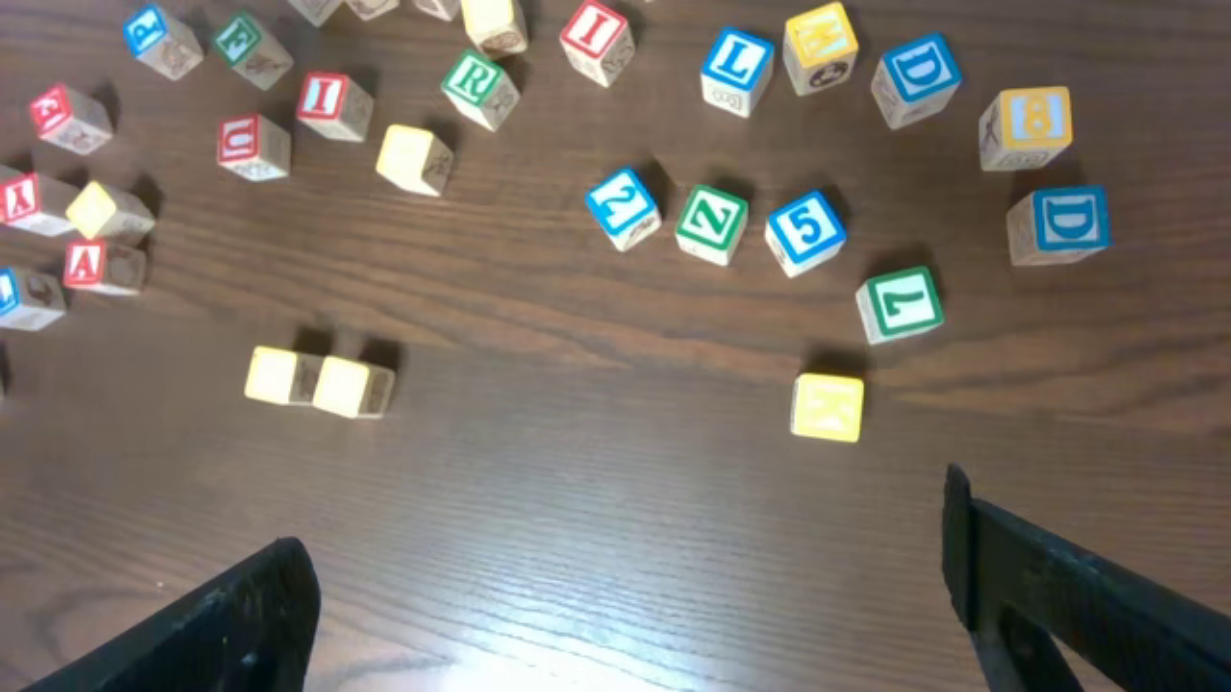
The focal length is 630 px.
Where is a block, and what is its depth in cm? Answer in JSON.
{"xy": [1028, 118], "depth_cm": 30.3}
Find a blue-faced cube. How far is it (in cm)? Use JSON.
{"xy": [737, 70], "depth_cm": 33.5}
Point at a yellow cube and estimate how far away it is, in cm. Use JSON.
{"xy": [828, 412], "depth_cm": 30.5}
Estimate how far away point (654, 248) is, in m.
0.36
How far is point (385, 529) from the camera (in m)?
0.37
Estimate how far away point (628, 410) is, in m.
0.35
